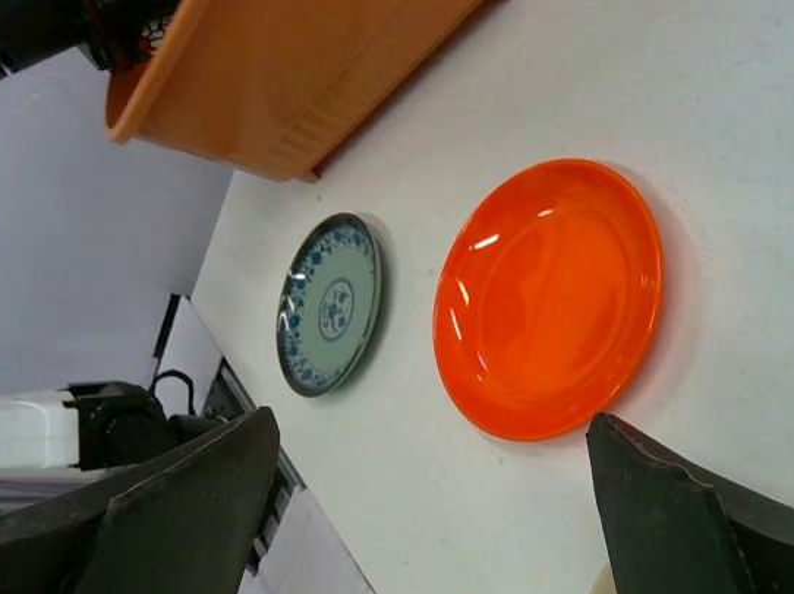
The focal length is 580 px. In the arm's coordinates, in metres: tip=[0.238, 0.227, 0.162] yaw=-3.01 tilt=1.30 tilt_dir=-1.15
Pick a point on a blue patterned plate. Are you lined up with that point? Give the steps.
Blue patterned plate: at (330, 299)
Going straight down, the gripper lands at: (686, 467)
Offset right in the picture ≈ -0.288 m
Offset up in the picture ≈ 0.160 m
Picture right, in the arm's axes = (cos(yaw), sin(yaw)) = (cos(-3.01), sin(-3.01)) = (-0.991, -0.131)
Picture up, in the arm's axes = (-sin(yaw), cos(yaw)) = (0.131, -0.991)
Move = offset right × picture right + offset up × picture up = -0.288 × (-0.991, -0.131) + 0.160 × (0.131, -0.991) = (0.306, -0.121) m
Target = tip + move = (0.238, 0.227) + (0.306, -0.121) = (0.544, 0.106) m
Length of the move = √(0.306² + (-0.121)²) = 0.329 m
Lined up (within 0.02 m)? 0.329 ≥ 0.02, so no
